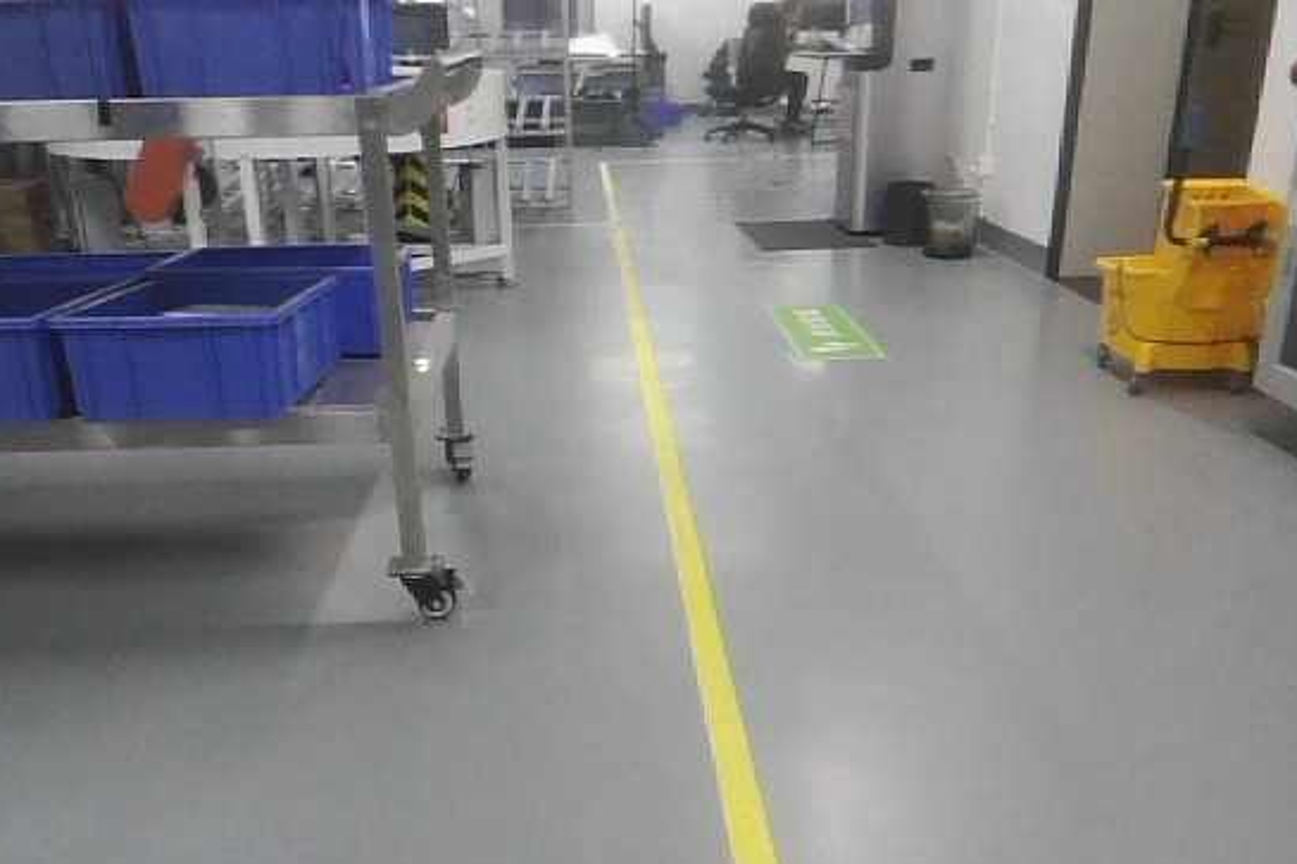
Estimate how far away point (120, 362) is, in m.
1.87
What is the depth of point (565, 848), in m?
1.52
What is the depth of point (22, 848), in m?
1.53
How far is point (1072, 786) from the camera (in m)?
1.60
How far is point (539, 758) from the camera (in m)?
1.72
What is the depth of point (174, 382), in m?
1.92
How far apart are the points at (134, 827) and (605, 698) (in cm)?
73.5
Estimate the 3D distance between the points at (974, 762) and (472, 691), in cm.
78.3
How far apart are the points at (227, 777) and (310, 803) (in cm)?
15.7
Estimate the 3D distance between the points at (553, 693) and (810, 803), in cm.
51.7
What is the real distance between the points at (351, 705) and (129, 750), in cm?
33.5
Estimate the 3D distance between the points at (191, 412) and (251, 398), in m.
0.10
